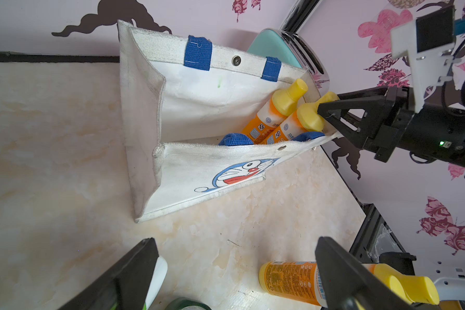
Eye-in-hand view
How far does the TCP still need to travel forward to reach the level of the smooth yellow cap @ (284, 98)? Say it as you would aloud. Twenty-seven centimetres
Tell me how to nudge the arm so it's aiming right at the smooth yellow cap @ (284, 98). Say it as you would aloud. Nine centimetres right, two centimetres up
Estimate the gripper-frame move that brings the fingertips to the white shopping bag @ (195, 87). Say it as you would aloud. Six centimetres left, five centimetres up, twenty-two centimetres forward
